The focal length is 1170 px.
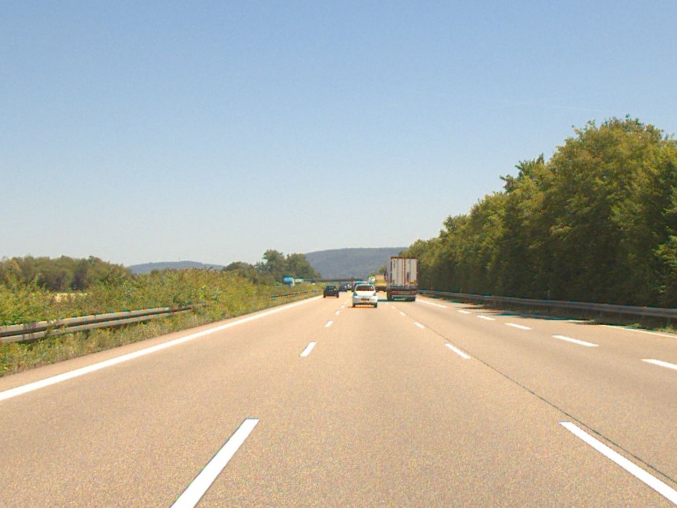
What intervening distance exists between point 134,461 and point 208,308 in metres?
38.6

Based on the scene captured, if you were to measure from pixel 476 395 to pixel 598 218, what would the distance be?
144 ft

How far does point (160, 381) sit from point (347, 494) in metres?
10.6

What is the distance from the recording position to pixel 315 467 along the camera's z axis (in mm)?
9876

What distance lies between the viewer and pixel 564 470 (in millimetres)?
9834

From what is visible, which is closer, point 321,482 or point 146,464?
point 321,482

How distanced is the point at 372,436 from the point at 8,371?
962 centimetres

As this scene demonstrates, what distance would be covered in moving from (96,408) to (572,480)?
7.28 metres

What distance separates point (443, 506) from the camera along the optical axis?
8.08m

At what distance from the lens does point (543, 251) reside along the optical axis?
7543 centimetres

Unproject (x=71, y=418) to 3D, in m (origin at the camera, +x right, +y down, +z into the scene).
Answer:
(-3.05, 1.80, 13.57)

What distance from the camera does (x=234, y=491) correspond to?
8.75m

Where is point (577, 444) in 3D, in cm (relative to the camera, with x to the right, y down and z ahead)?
(235, 178, 1137)

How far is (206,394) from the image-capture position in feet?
54.5

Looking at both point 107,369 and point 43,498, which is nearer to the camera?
point 43,498

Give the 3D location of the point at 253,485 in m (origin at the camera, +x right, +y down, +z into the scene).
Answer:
(-0.64, 1.67, 8.92)

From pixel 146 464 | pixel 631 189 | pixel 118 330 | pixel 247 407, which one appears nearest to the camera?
pixel 146 464

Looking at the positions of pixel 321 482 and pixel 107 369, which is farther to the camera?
pixel 107 369

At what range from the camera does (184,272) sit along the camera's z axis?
4947 centimetres

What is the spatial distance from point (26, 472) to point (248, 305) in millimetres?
51108

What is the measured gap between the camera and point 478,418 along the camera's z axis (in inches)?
538

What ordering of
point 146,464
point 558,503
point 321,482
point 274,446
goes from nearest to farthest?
point 558,503 → point 321,482 → point 146,464 → point 274,446

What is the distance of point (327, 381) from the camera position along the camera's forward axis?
743 inches
